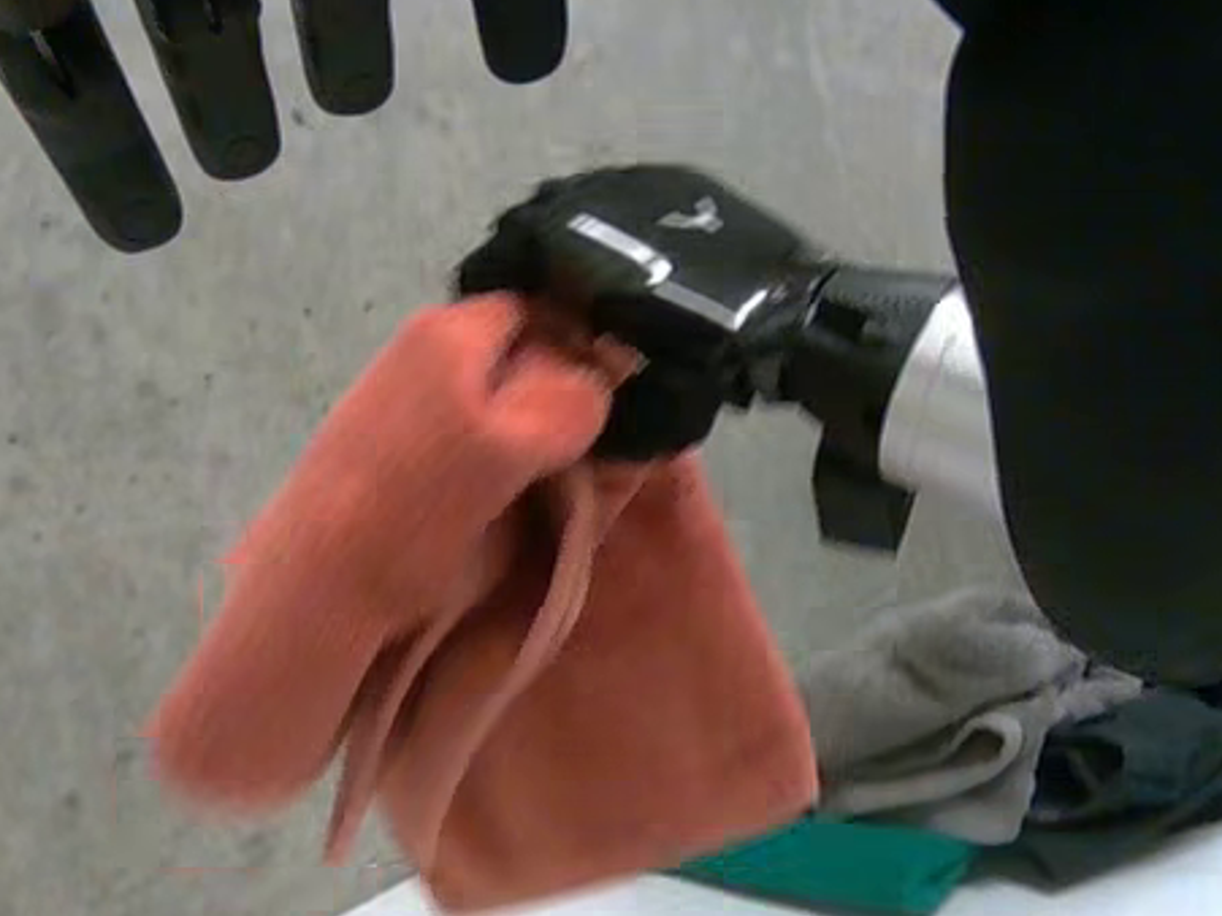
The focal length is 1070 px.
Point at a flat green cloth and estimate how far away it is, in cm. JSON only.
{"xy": [835, 863], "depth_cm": 63.6}
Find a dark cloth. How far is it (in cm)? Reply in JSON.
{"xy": [1147, 762], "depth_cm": 59.7}
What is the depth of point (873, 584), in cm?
131.7
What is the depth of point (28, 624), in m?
0.653
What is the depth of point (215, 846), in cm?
72.4
